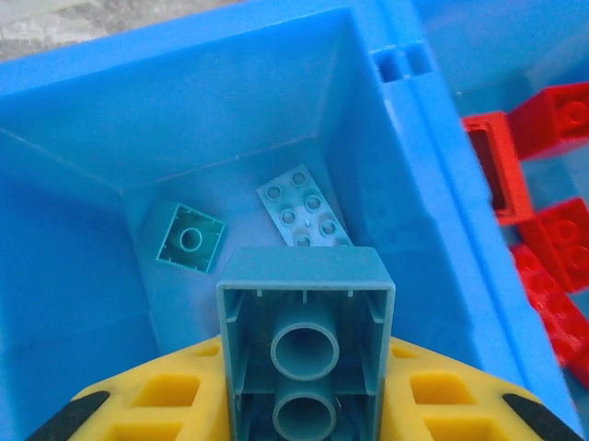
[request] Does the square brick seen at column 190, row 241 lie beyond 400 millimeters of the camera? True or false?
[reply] false
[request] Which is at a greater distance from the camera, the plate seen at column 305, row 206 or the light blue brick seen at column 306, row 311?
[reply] That would be the plate.
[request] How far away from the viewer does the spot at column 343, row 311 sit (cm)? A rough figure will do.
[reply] Somewhere near 8 centimeters.
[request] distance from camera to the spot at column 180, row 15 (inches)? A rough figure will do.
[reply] About 10 inches from the camera.
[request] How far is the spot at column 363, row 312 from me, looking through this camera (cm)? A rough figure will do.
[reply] 7 centimeters.
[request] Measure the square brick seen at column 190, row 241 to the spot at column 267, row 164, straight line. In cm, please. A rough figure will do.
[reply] Just about 6 centimeters.
